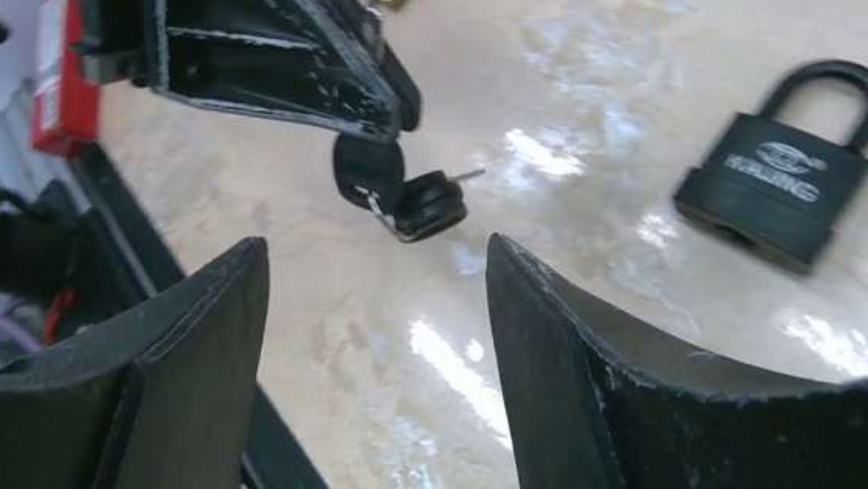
I need to move sideways to line up with the padlock located at (771, 188), and the move is 15 cm to the right.
The approach-axis offset between the TCP and the padlock located at (771, 188) is 7 cm.
